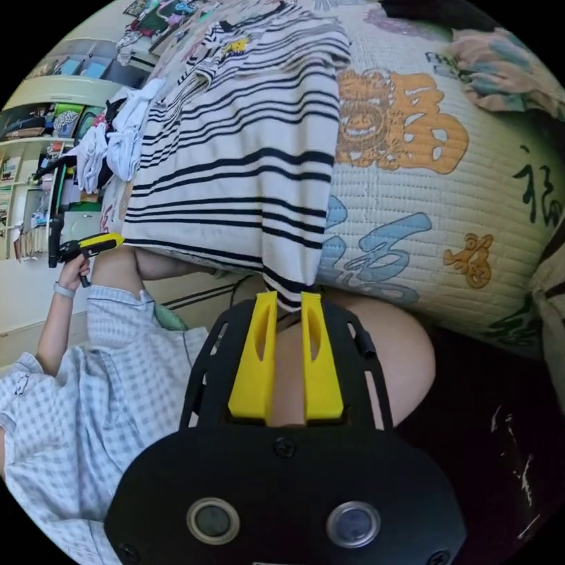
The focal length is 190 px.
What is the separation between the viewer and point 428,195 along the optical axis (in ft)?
0.438

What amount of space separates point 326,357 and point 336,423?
2.7cm

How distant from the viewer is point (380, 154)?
0.149 m

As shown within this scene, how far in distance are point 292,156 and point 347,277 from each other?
148 mm

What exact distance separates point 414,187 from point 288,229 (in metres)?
0.130

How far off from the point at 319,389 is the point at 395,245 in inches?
5.97

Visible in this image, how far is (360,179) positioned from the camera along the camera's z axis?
6.36 inches

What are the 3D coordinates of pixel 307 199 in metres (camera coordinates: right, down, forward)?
(0.025, -0.085, 0.187)

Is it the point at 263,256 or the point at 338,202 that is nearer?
the point at 338,202

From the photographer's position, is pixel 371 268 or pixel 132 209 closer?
pixel 371 268

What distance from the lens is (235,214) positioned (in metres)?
0.236

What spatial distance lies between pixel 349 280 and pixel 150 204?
1.315 ft

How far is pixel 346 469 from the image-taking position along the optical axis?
3.4 cm

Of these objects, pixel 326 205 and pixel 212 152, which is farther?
pixel 212 152

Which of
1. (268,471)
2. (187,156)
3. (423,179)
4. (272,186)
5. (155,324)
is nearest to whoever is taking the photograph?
(268,471)

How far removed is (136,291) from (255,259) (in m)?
0.390

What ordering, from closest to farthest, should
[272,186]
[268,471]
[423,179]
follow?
[268,471], [423,179], [272,186]

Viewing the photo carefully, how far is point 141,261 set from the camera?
0.491 metres

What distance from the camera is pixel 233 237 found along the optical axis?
245mm

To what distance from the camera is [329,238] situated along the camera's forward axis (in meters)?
0.188

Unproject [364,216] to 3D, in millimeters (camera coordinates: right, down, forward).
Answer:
(76, -63, 167)

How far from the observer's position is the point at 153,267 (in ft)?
1.641

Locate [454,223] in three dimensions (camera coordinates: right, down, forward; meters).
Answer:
(0.152, -0.056, 0.126)
